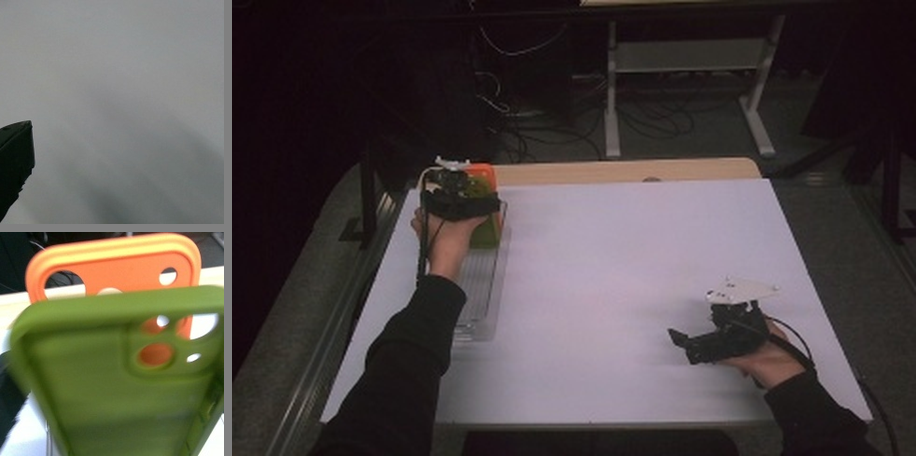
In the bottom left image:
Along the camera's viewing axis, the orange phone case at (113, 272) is 9 centimeters out.
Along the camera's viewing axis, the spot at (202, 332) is 24 centimeters out.
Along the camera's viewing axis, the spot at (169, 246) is 8 centimeters out.
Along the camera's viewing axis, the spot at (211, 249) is 155 centimeters out.
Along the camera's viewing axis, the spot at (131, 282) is 9 centimeters out.
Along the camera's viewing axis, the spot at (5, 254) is 103 centimeters out.
